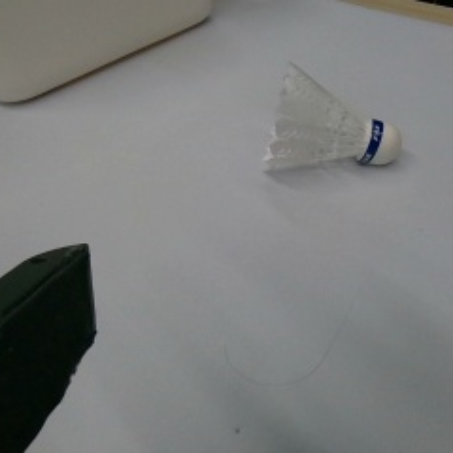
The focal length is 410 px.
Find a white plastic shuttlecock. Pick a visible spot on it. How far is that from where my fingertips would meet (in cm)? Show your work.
Where the fingertips would meet: pixel (284, 250), depth ≈ 11.2 cm
White plastic shuttlecock: pixel (321, 133), depth ≈ 23.5 cm
Ahead = object depth - fingertip depth = 23.5 - 11.2 = 12.3 cm
Right of the fingertips ≈ 3.1 cm
Down from the fingertips ≈ -6.0 cm
Total distance = sqrt(ahead^2 + right^2 + down^2) = sqrt(12.3^2 + 3.1^2 + (-6.0)^2) = 14.0 cm
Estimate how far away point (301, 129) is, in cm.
23.3
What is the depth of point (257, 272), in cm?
20.3
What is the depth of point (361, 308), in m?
0.183
